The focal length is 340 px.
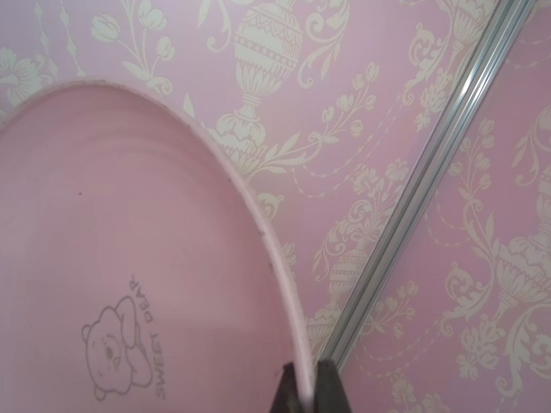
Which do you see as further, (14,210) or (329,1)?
(329,1)

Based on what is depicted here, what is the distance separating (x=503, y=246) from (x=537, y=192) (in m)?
0.083

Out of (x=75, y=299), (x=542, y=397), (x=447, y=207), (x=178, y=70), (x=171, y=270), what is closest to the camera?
(x=171, y=270)

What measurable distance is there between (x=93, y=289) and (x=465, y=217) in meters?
0.516

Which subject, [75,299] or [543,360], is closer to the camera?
[75,299]

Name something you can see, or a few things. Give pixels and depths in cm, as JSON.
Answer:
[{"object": "pink plate", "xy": [85, 234], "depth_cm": 15.3}]

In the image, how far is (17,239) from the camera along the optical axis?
170 millimetres

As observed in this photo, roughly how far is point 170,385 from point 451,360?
50.3 centimetres

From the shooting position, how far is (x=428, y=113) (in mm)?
517

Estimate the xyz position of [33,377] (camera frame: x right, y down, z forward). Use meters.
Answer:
(-0.109, 0.072, 0.168)

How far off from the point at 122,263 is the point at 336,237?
45.6 cm

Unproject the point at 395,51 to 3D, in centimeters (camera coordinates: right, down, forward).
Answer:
(16.8, -20.3, 44.6)

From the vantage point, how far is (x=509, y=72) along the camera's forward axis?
1.542 ft

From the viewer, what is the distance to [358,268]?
624mm

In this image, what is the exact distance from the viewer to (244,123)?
421mm

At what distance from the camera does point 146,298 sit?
0.455 ft

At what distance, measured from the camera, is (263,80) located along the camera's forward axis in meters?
0.404

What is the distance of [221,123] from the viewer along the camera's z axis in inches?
16.19
